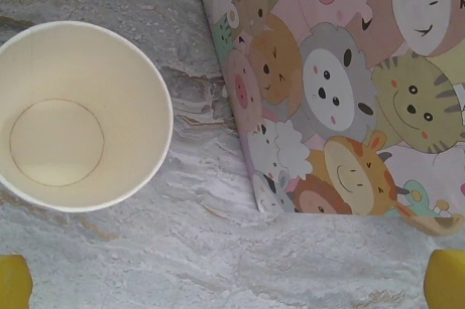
The paper cup at (72, 106) - right of the hand or not? Yes or no?

no

How far ahead of your fingertips is the paper cup at (72, 106), counting only the way the gripper faces in centimeters? Use a full sentence.

Along the tool axis, the paper cup at (72, 106) sits beyond the tool tip by 18.8 centimeters.

